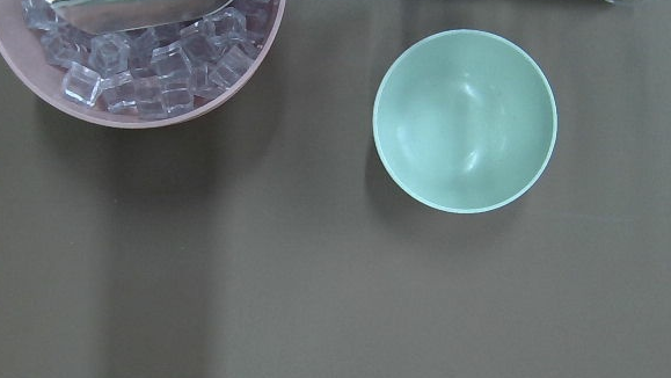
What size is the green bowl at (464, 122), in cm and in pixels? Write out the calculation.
Actual span ≈ 13.5 cm
Edge pixels: (399, 56), (530, 187)
Span in the image = √((530 − 399)² + (187 − 56)²) = 185 px
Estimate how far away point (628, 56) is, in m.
0.455
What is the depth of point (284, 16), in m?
0.450
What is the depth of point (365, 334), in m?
0.443
